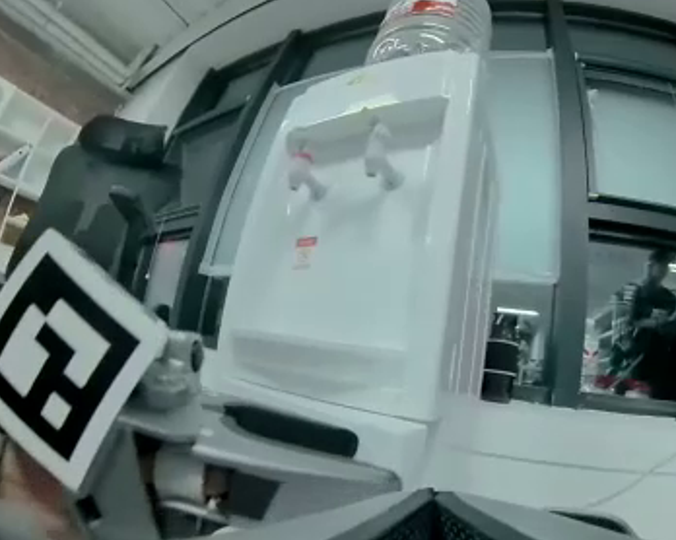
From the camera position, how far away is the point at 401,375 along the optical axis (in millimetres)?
225

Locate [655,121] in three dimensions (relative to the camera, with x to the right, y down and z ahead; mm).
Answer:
(1186, -739, 744)

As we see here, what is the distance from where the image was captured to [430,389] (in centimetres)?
20.8

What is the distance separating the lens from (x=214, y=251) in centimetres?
158.8

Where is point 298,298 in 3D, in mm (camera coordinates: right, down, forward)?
(-48, 33, 363)

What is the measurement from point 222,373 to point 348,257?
213 mm

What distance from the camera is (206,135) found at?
2163 mm

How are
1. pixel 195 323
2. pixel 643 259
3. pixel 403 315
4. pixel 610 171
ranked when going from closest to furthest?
pixel 403 315
pixel 643 259
pixel 610 171
pixel 195 323

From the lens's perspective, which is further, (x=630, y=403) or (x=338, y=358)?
(x=630, y=403)

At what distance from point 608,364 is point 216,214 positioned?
1853mm

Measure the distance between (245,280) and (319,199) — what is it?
0.14 meters

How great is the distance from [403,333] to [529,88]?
1406 millimetres

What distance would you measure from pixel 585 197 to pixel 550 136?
0.36 metres

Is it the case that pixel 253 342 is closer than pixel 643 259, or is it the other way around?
pixel 253 342

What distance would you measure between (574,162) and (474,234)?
2.852 ft

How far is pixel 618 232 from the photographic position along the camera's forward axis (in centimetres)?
69.6

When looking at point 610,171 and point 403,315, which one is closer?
point 403,315

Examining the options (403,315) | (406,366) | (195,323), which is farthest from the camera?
(195,323)

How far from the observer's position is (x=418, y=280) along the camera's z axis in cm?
24.8

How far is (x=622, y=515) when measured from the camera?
239 millimetres

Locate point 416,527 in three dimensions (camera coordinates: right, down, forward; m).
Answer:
(0.019, 0.080, 0.067)

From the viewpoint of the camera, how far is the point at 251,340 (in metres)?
0.32

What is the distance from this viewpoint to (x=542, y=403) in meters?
0.61
